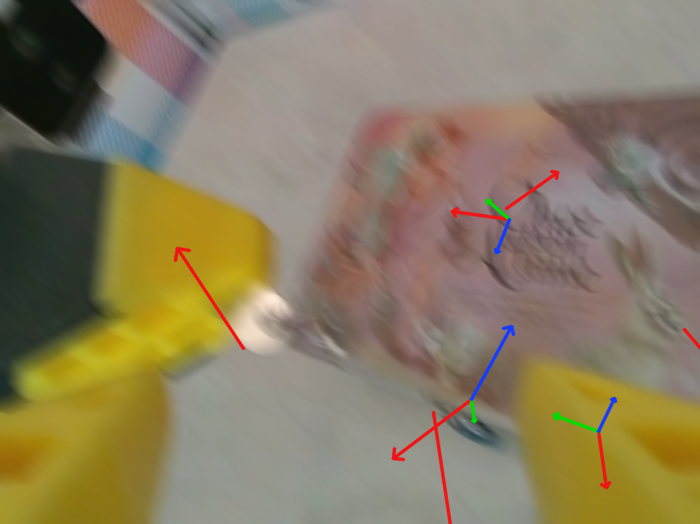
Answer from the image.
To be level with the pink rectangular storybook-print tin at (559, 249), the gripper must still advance 17 cm.
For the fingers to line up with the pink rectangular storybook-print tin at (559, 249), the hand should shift 11 cm to the right.
